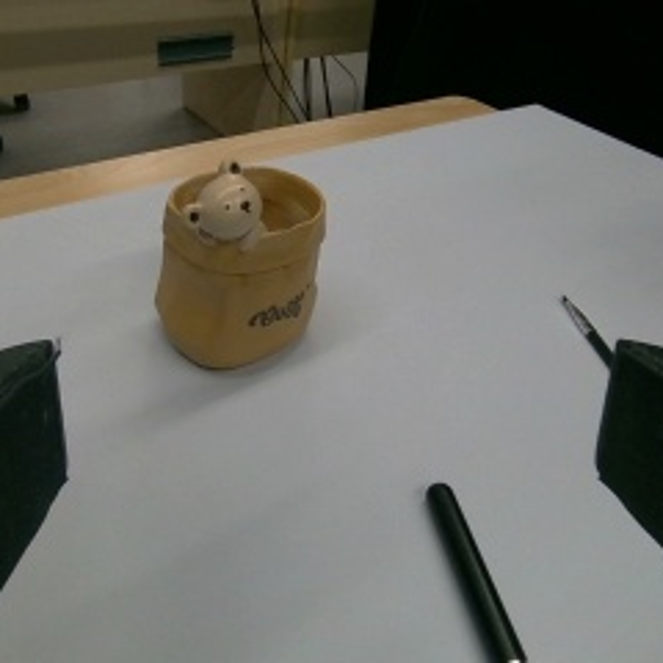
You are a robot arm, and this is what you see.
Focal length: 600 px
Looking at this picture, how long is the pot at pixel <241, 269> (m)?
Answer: It comes to about 0.105m.
